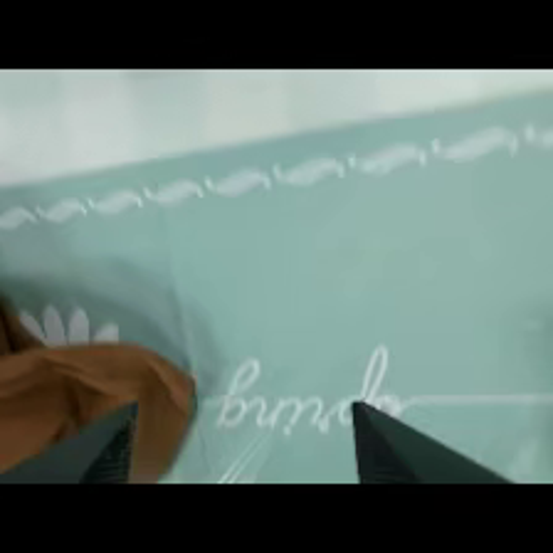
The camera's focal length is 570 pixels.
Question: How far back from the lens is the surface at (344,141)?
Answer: ~26.0 centimeters

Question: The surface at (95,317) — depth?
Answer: ~33.6 centimeters

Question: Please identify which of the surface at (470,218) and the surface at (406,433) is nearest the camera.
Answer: the surface at (406,433)

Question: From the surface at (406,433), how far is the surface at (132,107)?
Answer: ~21.9 centimeters

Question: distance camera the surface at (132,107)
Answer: ~29.5 centimeters

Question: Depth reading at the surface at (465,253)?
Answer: ~25.2 centimeters

